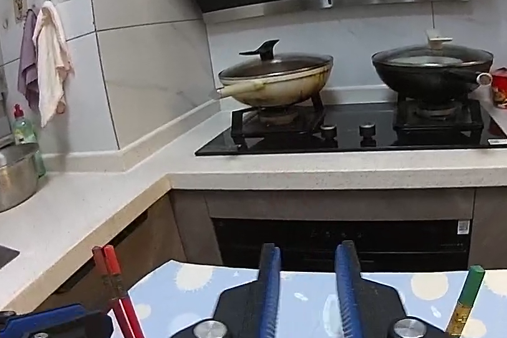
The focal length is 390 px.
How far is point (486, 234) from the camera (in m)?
0.752
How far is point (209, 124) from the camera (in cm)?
121.8
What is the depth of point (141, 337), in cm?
23.9
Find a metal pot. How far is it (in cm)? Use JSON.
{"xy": [274, 80], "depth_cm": 93.6}
